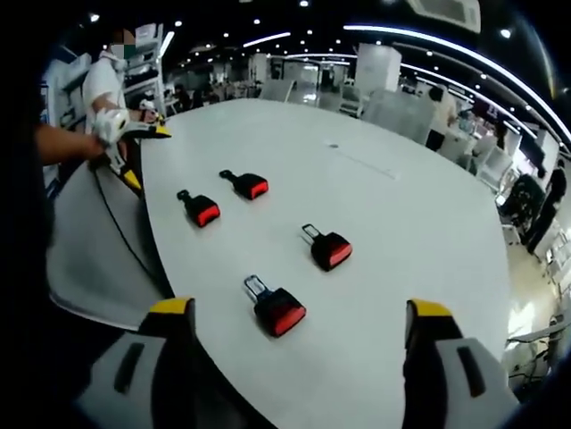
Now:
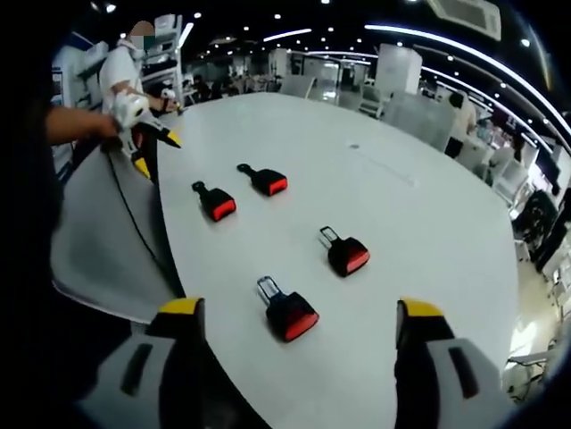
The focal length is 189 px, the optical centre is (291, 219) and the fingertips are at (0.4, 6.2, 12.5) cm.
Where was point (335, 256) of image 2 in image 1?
[317, 252]
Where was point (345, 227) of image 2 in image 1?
[326, 223]
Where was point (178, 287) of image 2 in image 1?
[168, 291]
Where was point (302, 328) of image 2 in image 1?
[290, 322]
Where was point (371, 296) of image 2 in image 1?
[356, 287]
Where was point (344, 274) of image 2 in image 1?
[328, 268]
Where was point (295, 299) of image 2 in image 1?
[282, 295]
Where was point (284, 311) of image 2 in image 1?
[271, 307]
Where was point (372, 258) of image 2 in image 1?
[354, 251]
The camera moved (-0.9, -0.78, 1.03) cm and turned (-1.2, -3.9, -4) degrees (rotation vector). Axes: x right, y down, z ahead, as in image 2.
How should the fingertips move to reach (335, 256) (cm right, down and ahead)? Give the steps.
Match in image 1: (317, 252)
Lens distortion: small
Corrected for the turn = (317, 252) rotated by (1.2, 3.9, 4) degrees = (328, 250)
Shift in x = 328 - 335 = -7 px, too small to triangulate
Depth by eye ~ 26.4 cm
Right of the camera ~ 6.2 cm
Down from the camera ~ 5.4 cm
From the fingertips = (right, down, depth) - fingertips = (6.2, 5.4, 26.4) - (0.4, 6.2, 12.5) = (5.8, -0.8, 13.9) cm
Would closing now pinch that exact spot? no
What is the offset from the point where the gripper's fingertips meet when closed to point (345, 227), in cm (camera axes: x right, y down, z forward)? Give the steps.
Match in image 1: (326, 223)
Lens distortion: small
Corrected for the turn = (326, 223) rotated by (1.2, 3.9, 4) degrees = (339, 222)
Shift in x = 339 - 345 = -6 px, too small to triangulate
Depth by eye ~ 32.9 cm
Right of the camera ~ 9.7 cm
Down from the camera ~ 1.5 cm
From the fingertips = (right, down, depth) - fingertips = (9.7, 1.5, 32.9) - (0.4, 6.2, 12.5) = (9.3, -4.7, 20.4) cm
Would closing now pinch that exact spot? no
